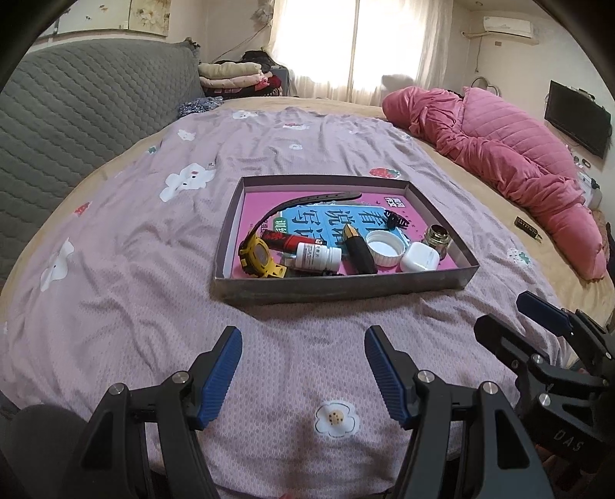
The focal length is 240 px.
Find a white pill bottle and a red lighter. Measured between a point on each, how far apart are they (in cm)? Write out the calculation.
White pill bottle: at (317, 254), depth ≈ 23.9 cm
Red lighter: at (283, 240), depth ≈ 27.5 cm
Difference in the image plane ≈ 4.2 cm
Depth difference = 27.5 − 23.9 = 3.6 cm
Straight-line distance = √(difference in the image plane² + depth difference²) = √(4.2² + 3.6²) = 5.5 cm
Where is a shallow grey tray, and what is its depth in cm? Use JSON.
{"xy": [342, 289], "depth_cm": 22.4}
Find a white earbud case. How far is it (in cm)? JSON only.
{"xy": [419, 258], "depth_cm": 24.9}
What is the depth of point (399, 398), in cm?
6.8
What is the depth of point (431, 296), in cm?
24.6
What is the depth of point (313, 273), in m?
0.251
